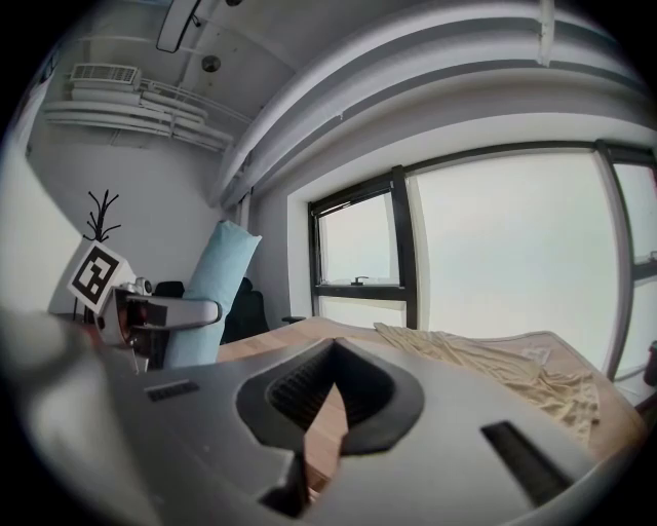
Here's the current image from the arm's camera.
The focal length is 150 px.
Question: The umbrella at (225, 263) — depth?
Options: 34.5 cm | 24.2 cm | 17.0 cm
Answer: 17.0 cm

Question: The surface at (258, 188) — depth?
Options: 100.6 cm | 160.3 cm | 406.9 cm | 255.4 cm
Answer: 160.3 cm

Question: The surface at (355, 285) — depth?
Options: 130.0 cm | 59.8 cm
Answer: 130.0 cm

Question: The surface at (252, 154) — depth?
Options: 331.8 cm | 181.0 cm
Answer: 181.0 cm

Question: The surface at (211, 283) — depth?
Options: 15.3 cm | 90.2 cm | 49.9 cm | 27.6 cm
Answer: 15.3 cm

